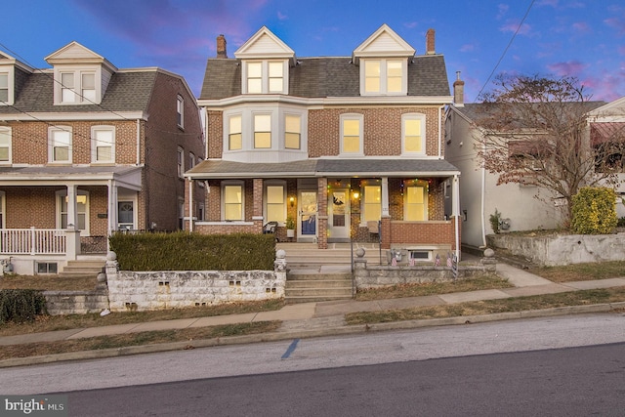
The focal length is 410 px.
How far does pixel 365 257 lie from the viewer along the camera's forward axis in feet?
49.4

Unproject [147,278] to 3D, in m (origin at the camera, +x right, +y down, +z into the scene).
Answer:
(-4.78, 2.04, 11.98)

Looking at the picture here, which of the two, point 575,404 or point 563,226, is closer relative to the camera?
point 575,404

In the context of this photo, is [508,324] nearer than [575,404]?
No

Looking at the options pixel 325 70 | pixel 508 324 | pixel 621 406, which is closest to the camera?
pixel 621 406

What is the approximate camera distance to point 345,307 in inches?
415

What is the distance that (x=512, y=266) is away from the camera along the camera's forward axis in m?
14.4

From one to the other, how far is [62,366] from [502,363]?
25.8 feet

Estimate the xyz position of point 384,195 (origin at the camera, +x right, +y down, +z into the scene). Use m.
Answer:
(2.73, -0.48, 15.69)

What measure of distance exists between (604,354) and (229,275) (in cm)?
890

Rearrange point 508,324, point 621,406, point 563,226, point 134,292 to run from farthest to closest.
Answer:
point 563,226 → point 134,292 → point 508,324 → point 621,406

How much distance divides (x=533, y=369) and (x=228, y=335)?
229 inches

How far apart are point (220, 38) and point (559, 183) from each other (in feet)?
55.5

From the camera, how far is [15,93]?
1912 centimetres

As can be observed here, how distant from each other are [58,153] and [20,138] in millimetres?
1770

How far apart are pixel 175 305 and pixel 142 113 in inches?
405

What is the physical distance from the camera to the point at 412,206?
17.9m

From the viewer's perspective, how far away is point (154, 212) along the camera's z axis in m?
20.0

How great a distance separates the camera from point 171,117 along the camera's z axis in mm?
21781

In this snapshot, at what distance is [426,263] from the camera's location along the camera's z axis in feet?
49.2

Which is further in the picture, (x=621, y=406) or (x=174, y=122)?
(x=174, y=122)

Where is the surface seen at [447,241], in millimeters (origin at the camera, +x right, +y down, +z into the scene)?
(4997, 1227, 15234)

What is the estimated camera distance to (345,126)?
59.1 feet
